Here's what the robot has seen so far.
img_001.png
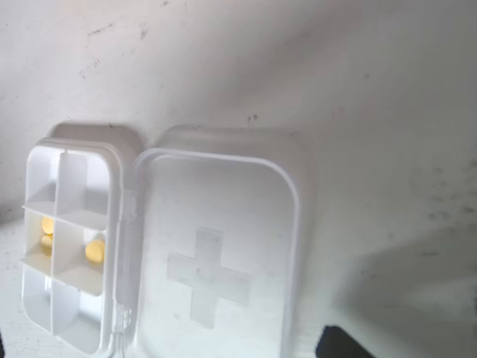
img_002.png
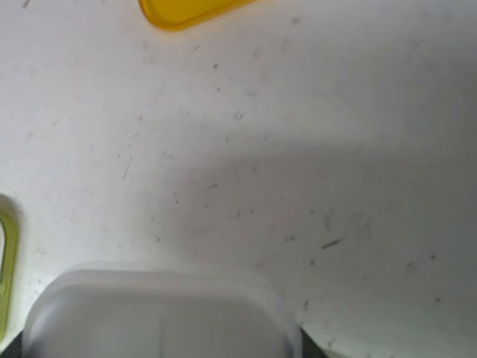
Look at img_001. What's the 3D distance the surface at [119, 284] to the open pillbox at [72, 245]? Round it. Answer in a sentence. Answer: I'd say 0.03 meters.
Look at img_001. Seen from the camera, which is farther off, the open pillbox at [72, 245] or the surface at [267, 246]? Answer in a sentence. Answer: The open pillbox at [72, 245] is more distant.
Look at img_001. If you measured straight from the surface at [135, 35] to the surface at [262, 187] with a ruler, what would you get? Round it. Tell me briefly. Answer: Around 0.09 meters.
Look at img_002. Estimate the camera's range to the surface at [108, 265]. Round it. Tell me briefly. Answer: 0.15 meters or so.
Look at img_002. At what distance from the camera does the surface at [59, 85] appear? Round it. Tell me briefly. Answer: Estimated at 0.15 meters.
